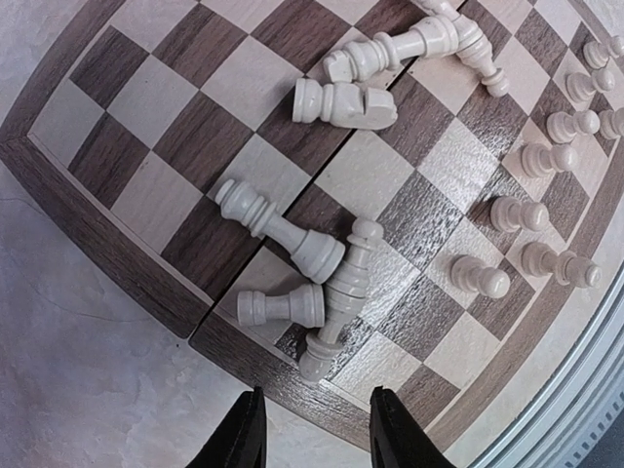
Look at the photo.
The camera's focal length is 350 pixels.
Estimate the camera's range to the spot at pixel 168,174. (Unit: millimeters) 126
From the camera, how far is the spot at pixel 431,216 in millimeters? 136
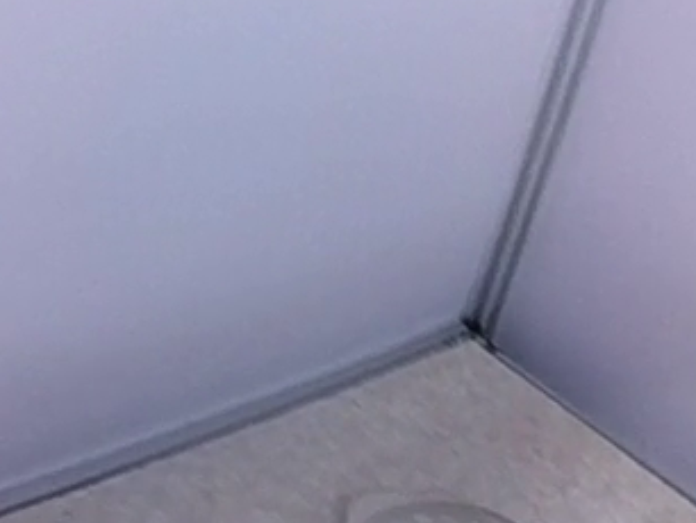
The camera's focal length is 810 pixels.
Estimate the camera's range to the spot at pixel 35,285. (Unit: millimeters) 534
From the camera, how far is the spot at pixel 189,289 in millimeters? 640
